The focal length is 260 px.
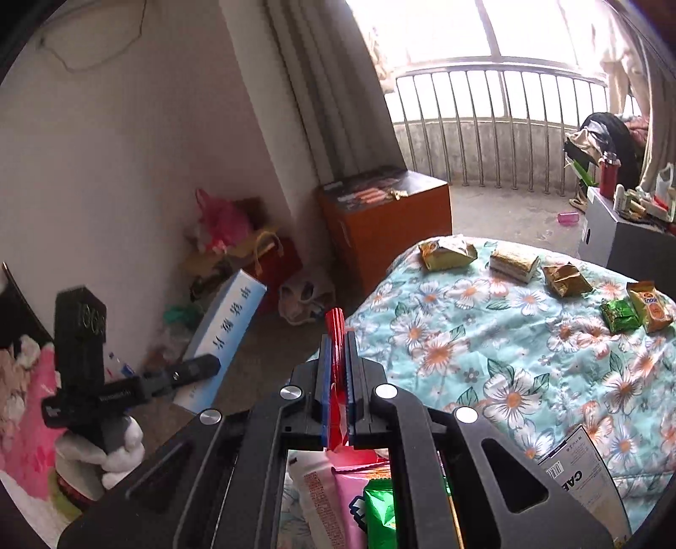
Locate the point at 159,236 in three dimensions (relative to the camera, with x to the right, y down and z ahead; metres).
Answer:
(-0.975, -0.233, 1.187)

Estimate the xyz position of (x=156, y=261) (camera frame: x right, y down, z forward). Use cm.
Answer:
(-100.0, -9.6, 120.1)

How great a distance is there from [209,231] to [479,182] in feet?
6.746

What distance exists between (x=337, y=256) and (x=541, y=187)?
1.811 m

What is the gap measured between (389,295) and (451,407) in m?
0.197

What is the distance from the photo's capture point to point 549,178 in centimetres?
145.9

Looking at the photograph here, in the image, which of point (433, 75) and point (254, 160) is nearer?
point (254, 160)

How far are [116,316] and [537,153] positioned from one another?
3043 mm

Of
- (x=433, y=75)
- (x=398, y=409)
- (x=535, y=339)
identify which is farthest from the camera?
(x=433, y=75)

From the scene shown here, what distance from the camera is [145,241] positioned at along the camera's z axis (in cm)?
112.7

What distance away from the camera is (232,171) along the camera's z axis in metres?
1.135

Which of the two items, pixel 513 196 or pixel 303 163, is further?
pixel 513 196

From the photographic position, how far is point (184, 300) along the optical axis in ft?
4.474

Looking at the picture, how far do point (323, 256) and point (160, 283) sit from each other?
95.6 cm

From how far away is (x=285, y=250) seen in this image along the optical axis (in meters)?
1.315

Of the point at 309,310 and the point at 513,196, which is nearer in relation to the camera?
the point at 309,310

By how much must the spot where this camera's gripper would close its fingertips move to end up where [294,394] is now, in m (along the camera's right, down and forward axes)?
(-0.014, 0.000, -0.053)

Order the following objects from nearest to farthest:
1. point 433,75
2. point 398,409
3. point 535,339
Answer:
point 398,409, point 535,339, point 433,75

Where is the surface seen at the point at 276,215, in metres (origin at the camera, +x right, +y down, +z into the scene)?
(-0.296, -0.315, 1.247)

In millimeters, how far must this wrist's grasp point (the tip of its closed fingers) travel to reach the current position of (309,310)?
1043

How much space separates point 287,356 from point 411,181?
88.7 cm

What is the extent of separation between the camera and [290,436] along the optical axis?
65 mm

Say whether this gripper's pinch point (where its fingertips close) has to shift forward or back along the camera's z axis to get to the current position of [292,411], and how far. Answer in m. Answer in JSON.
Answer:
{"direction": "back", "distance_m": 0.057}

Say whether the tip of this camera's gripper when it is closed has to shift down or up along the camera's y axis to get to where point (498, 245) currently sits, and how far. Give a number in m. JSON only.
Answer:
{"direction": "up", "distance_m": 0.091}

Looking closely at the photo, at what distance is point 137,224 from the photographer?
1062 mm

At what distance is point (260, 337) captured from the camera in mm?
1170

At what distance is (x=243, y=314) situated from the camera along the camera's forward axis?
0.213 m
